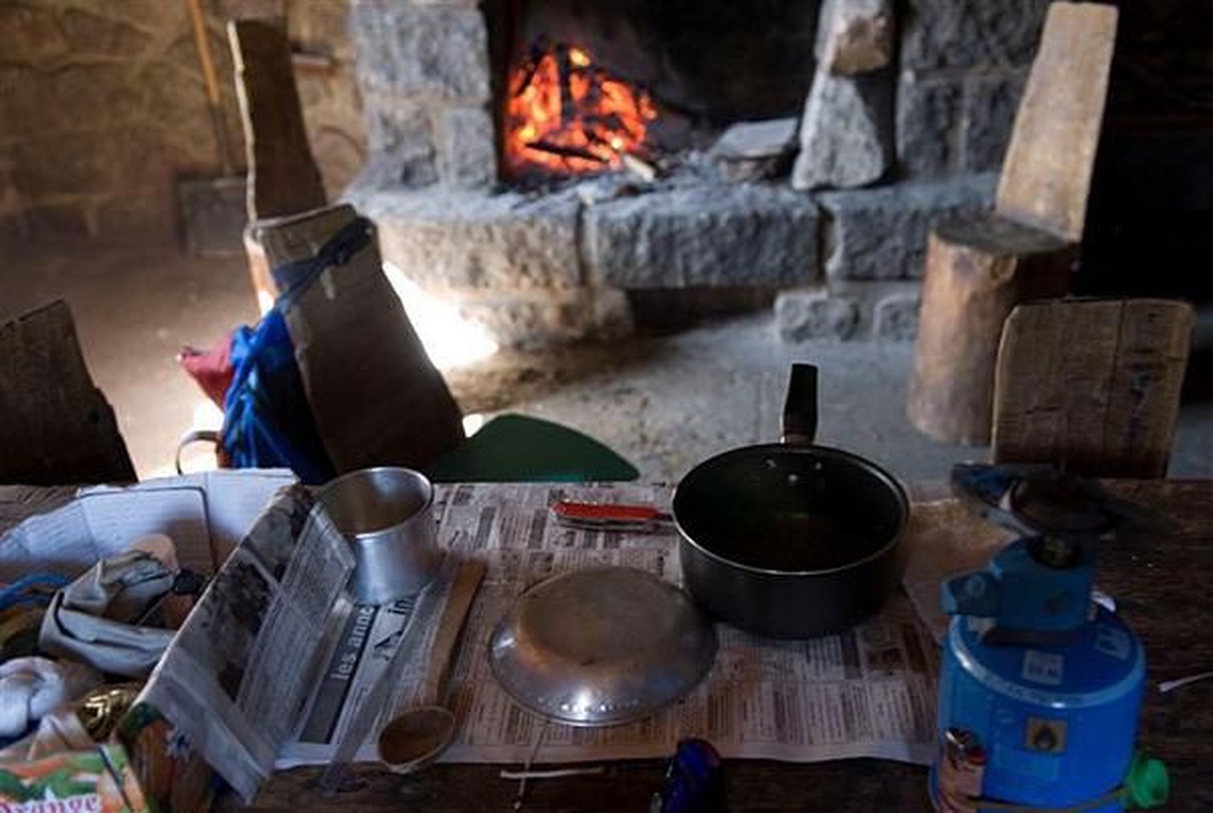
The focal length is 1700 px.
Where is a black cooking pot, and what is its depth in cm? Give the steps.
Pixel: (791, 530)
Endpoints: (682, 563), (904, 496)
Apparent span = √((904 - 682)² + (563 - 496)²) = 232 px
True span ≈ 18.4 cm
Depth = focal length · true span / apparent span = 1700 · 18.4 / 232 = 134.8 cm
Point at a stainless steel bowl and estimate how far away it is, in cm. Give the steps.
Pixel: (601, 646)
Endpoints: (490, 656), (714, 638)
Apparent span = √((714 - 490)² + (656 - 638)²) = 225 px
True span ≈ 16.8 cm
Depth = focal length · true span / apparent span = 1700 · 16.8 / 225 = 126.9 cm
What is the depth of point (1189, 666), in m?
1.26
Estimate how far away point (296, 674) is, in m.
1.25
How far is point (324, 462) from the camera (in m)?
1.79
